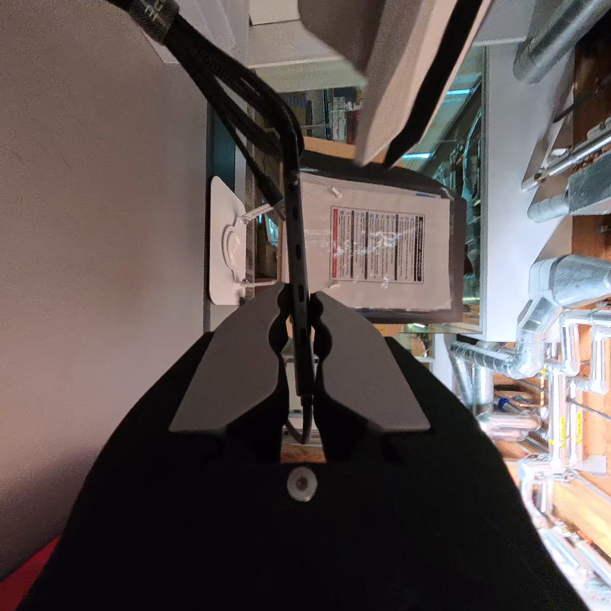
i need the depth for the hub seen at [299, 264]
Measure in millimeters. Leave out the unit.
121
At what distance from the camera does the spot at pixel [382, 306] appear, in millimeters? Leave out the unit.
454
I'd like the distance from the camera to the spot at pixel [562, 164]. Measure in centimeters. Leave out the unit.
204.9
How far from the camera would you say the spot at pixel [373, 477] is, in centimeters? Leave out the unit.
5.1
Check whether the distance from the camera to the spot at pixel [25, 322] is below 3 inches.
Nope.
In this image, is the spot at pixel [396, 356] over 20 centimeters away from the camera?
Nope.
